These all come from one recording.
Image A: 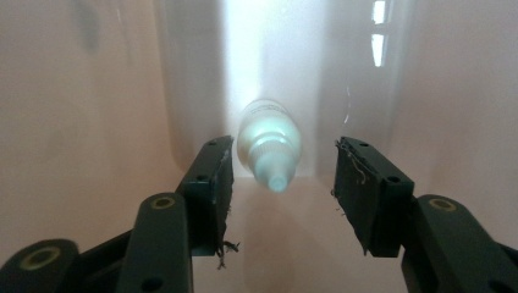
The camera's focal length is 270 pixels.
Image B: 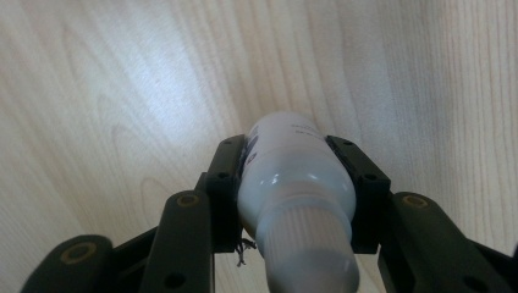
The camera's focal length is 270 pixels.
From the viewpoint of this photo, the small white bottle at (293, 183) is 7.0 cm away.
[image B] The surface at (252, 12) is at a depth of 11.3 cm.
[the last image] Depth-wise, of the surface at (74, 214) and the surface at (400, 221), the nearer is the surface at (400, 221).
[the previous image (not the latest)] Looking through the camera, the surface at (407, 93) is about 16.0 cm away.
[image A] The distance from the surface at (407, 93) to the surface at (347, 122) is 3.9 cm.
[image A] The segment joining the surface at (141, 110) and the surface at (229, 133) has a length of 5.6 cm.
